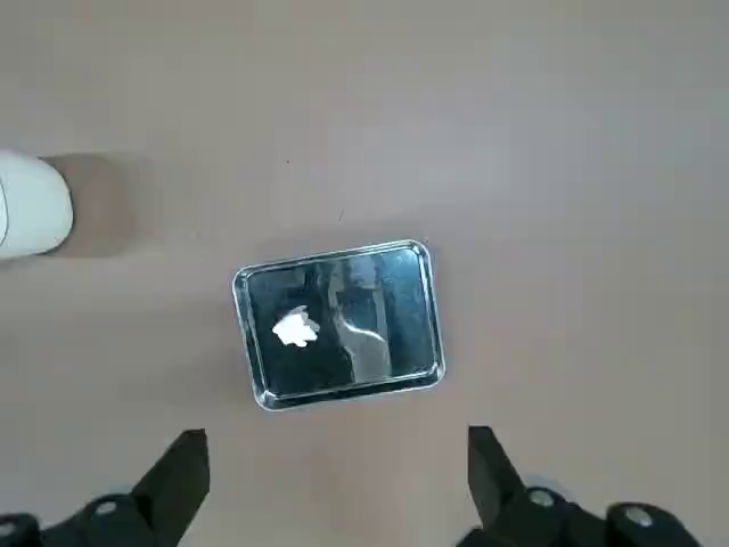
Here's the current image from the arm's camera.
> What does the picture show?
A shiny, dark rectangular object with rounded corners and a white patch lies on a plain pale surface, with a rounded pale object at the left and two black gripper fingers at the bottom.
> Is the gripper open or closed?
It's open.
> I want to know how far point (x=639, y=125) is from the camera.
In this image, the depth of point (x=639, y=125) is roughly 57.5 centimeters.
> How far is point (x=85, y=474) from where the picture was taken?
Looking through the camera, point (x=85, y=474) is about 63.5 centimeters away.
> Need depth of the tray near (x=340, y=323) from the camera.
The camera depth at the tray near (x=340, y=323) is 60.3 centimeters.
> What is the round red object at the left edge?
The rounded object at the left edge is white, not red, and only part of it is in view.
